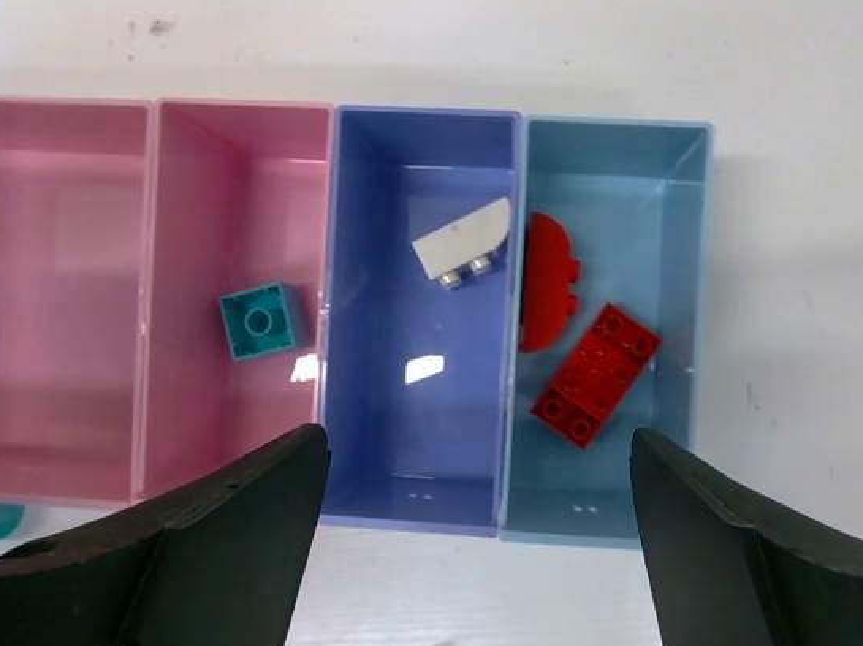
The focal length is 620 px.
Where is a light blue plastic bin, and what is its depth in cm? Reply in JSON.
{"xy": [624, 182], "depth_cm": 30.7}
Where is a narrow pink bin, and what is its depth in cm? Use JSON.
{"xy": [65, 167], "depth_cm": 32.1}
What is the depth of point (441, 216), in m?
0.312
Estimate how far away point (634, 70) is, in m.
0.310
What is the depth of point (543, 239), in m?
0.278
